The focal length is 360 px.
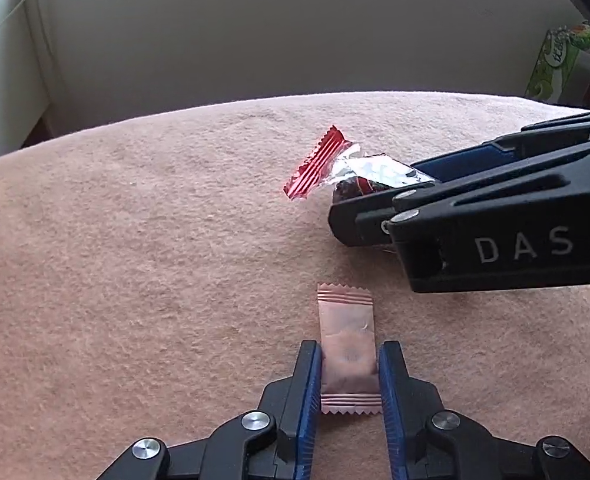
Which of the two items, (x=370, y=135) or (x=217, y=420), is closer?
(x=217, y=420)

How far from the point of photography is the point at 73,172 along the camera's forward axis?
0.201m

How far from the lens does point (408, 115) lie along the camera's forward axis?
0.235m

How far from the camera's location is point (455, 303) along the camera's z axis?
13.7 centimetres

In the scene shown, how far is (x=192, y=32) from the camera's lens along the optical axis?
55.2 centimetres

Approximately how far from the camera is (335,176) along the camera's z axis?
15.5cm

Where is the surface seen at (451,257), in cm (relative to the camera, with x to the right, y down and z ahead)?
(3.3, 0.4, 7.2)

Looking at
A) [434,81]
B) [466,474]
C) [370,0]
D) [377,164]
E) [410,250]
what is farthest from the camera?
[434,81]

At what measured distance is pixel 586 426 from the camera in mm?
93

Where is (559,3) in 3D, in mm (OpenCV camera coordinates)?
(576, -571, 536)

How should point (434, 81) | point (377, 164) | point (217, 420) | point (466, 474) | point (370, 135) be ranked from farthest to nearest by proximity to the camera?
point (434, 81) → point (370, 135) → point (377, 164) → point (217, 420) → point (466, 474)

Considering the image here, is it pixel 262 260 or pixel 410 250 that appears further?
pixel 262 260

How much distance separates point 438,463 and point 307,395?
1.51 inches

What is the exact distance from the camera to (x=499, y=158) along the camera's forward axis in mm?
137

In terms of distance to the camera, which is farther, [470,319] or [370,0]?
[370,0]

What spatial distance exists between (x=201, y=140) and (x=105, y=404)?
158 mm

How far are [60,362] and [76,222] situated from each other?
0.263 feet

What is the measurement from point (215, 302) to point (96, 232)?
0.266 feet

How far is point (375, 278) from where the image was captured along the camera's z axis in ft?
0.482

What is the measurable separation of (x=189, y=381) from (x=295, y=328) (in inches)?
1.75

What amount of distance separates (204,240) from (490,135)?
0.663 ft

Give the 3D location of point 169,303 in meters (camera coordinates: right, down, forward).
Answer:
(-0.052, 0.025, 0.140)

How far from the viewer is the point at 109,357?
0.125m
